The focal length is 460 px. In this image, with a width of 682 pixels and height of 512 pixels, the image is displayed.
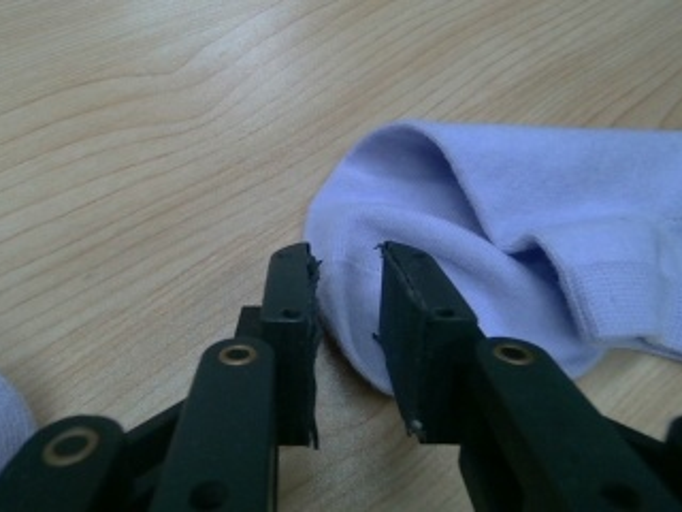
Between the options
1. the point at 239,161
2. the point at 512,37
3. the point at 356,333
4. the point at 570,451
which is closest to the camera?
the point at 570,451

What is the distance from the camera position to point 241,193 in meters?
0.133

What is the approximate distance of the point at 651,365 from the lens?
118 mm

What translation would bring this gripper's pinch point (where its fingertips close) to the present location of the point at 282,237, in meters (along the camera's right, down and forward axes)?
(-0.015, -0.013, 0.013)

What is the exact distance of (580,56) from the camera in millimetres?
180

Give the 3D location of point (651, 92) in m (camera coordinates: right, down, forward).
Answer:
(0.108, -0.057, 0.172)

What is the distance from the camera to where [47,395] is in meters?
0.099

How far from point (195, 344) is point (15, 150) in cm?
8.7

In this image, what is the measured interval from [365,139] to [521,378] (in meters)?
0.077

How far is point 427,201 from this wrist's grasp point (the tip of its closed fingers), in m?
0.030

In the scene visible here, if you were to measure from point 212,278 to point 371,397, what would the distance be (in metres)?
0.050

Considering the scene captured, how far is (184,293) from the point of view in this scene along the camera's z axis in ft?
0.378

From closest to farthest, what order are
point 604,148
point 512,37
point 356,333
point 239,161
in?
point 356,333
point 604,148
point 239,161
point 512,37

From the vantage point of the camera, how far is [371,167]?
0.123m

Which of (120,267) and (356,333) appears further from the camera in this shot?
(120,267)

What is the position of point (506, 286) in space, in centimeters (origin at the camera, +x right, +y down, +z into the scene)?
(3.4, 0.6, 10.0)

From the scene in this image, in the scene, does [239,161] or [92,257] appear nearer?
[92,257]

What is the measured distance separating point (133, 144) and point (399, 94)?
89 millimetres

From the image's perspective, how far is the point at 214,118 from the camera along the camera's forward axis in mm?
147

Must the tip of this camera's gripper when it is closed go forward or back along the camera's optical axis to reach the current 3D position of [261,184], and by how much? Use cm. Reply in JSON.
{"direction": "forward", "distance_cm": 2.1}

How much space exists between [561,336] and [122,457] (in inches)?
3.30

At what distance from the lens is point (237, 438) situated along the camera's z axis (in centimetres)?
5.4

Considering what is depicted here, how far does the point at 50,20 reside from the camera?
0.166 m

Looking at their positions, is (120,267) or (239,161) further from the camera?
(239,161)

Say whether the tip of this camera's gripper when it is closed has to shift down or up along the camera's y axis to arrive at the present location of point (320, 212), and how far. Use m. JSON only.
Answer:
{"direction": "up", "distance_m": 0.019}

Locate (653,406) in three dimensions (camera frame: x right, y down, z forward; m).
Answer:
(0.072, 0.035, 0.113)

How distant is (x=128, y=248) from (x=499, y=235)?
0.305 ft
